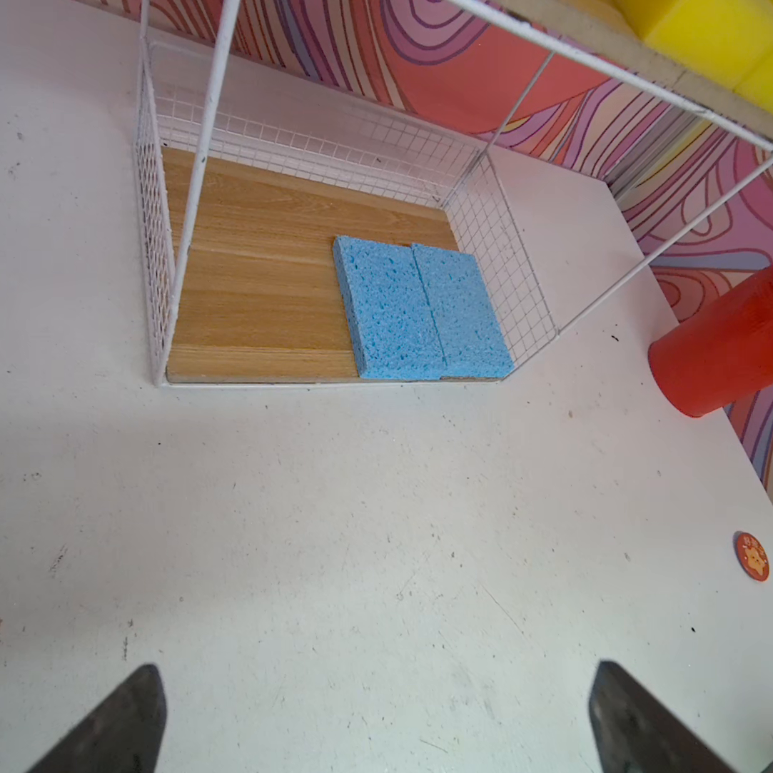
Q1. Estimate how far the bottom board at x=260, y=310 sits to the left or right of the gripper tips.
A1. Left: 8.1 cm

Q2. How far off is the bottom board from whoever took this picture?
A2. 35.0 cm

